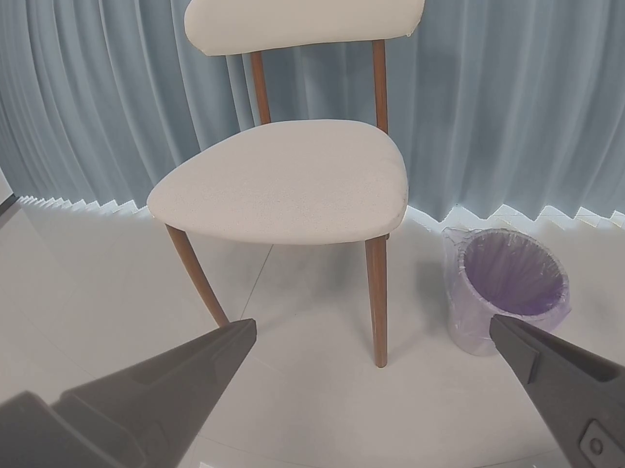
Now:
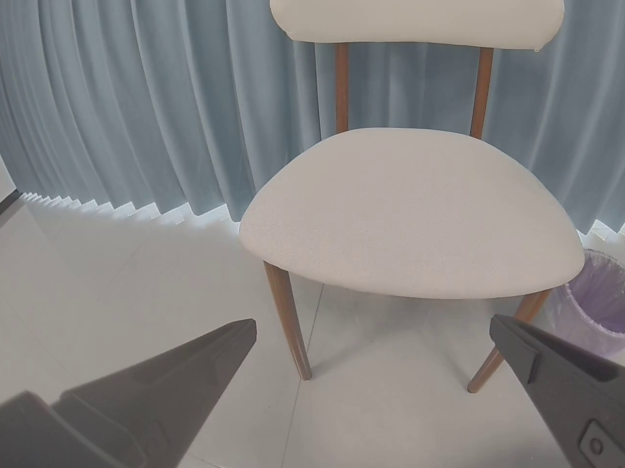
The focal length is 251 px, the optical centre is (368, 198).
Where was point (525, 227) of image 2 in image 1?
[340, 191]
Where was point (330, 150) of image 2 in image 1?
[240, 139]
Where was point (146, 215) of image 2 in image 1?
[127, 211]
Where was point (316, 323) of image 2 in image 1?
[252, 297]
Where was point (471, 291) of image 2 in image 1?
[268, 237]
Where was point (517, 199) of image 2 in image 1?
[353, 170]
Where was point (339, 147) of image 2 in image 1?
[248, 137]
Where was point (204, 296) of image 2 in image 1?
[165, 276]
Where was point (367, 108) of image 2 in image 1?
[296, 105]
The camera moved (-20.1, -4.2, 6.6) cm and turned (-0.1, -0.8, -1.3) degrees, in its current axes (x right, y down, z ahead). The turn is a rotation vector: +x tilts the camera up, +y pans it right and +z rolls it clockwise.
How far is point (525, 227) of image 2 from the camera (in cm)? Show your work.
Match in image 1: (340, 191)
Lens distortion: too large to triangulate
Estimated depth ≈ 24.5 cm
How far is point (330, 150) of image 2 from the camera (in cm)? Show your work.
Match in image 1: (240, 139)
Lens distortion: too large to triangulate
Estimated depth ≈ 40.6 cm
